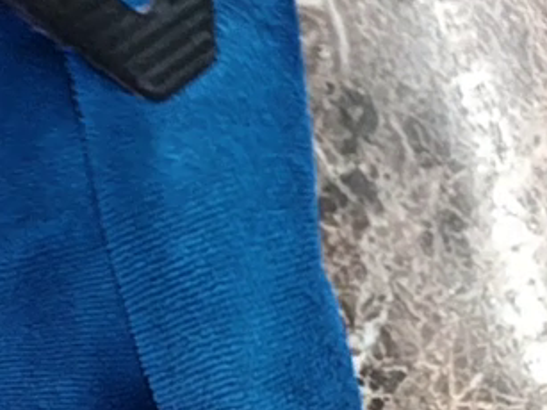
closer to camera: the surface at (537, 38) or the surface at (127, 52)?
A. the surface at (127, 52) B. the surface at (537, 38)
=> A
If I'm looking through this camera, how far away is the surface at (458, 296)?
A. 22.0 cm B. 6.8 cm C. 12.2 cm D. 3.7 cm
=> C
Tell me the distance between the camera and the surface at (510, 353).
A. 7.1 cm B. 12.2 cm
=> B
The surface at (59, 334) from the surface at (510, 353), distance?
A. 2.6 cm B. 17.5 cm C. 4.9 cm D. 9.2 cm
=> D
What's the range from the camera to the surface at (232, 127)?
A. 10.3 cm B. 17.9 cm
=> A
What distance is the surface at (59, 334) from the camera at?
A. 17.8 cm B. 11.3 cm
=> B
Report the depth value at the surface at (430, 188).
A. 12.1 cm B. 8.2 cm
=> A
What distance is there between the surface at (430, 188) and the surface at (127, 52)?
A. 37.1 cm B. 20.7 cm C. 11.6 cm D. 6.5 cm
=> D
